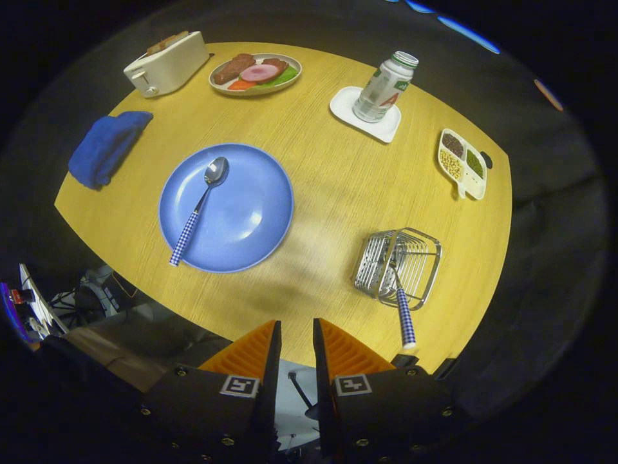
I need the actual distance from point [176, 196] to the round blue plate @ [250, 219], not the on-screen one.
About 13.2 centimetres

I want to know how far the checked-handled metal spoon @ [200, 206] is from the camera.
About 28.2 centimetres

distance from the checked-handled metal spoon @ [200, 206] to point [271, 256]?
About 13.7 centimetres

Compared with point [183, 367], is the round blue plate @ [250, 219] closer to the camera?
No

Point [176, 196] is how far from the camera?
About 28.1 centimetres

